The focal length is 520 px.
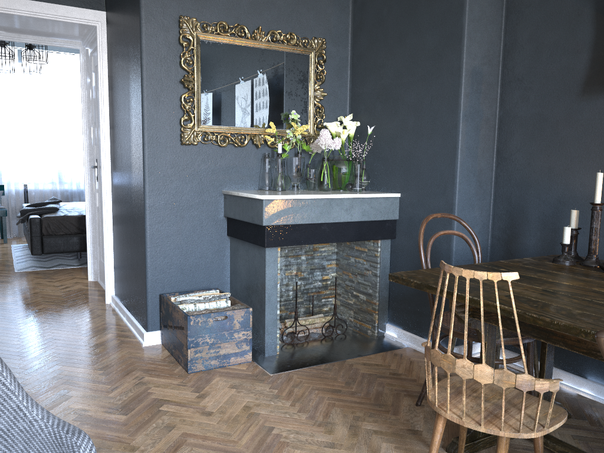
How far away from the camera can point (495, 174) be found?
3.12m

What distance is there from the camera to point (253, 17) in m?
3.41

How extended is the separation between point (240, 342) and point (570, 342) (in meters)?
1.80

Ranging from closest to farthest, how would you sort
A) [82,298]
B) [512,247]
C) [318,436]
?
[318,436] < [512,247] < [82,298]

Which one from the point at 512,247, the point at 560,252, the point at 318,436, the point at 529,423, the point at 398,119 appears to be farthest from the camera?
the point at 398,119

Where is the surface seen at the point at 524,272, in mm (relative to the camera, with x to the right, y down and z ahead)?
(904, 152, 2124)

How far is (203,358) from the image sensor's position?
2889 mm

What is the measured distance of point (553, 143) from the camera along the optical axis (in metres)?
2.78

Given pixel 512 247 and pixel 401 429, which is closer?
pixel 401 429

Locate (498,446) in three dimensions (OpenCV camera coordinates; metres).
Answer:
(0.59, 0.63, 1.56)

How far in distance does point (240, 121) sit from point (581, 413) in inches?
99.7

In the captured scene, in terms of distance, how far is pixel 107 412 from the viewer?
2401 millimetres

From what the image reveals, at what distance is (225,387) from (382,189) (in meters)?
1.69

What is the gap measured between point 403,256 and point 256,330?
106 centimetres

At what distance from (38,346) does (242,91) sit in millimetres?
2055

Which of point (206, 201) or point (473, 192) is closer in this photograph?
point (473, 192)

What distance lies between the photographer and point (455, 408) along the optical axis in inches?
65.9

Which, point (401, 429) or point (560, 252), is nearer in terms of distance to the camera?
point (401, 429)

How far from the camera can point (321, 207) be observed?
123 inches

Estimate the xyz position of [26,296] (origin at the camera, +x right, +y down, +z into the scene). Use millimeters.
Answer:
(-2343, 524, 4453)

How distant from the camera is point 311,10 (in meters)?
3.61

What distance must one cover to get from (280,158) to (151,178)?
0.82 m

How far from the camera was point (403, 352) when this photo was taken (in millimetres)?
3249
